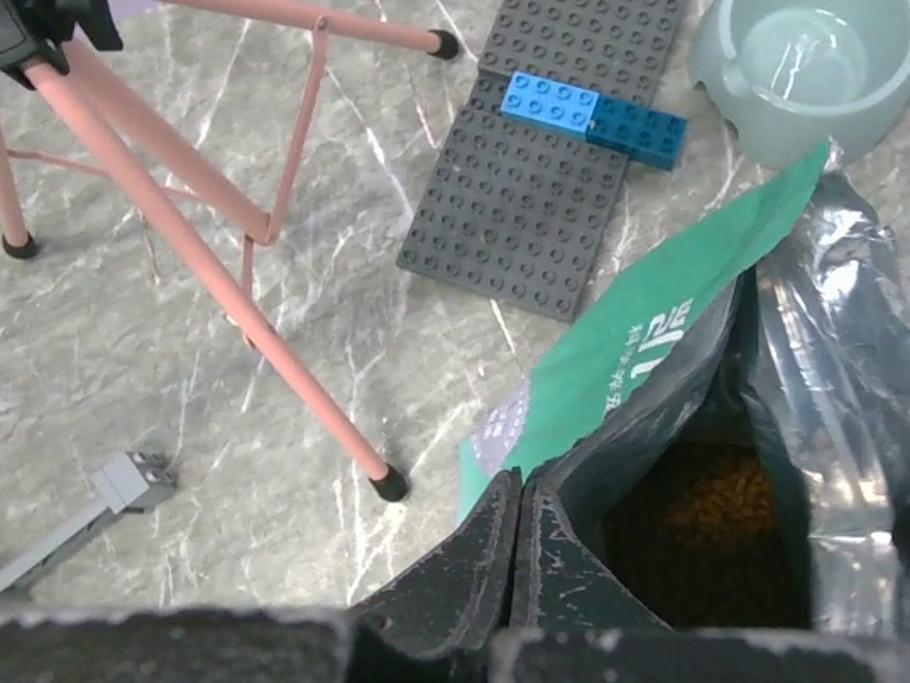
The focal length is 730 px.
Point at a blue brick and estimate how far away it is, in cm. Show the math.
Position in the image: (552, 103)
Edge pixels: (508, 91), (591, 116)
Span in pixels = √((591 − 508)² + (116 − 91)²) = 87 px
Actual span ≈ 6.1 cm
Distance = focal length × actual span ÷ span in pixels = 730 × 6.1 ÷ 87 = 51.2 cm
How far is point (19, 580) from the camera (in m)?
0.485
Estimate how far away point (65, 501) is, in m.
0.510
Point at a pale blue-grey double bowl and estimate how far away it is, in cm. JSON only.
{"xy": [811, 61], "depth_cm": 53.2}
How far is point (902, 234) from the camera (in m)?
0.514
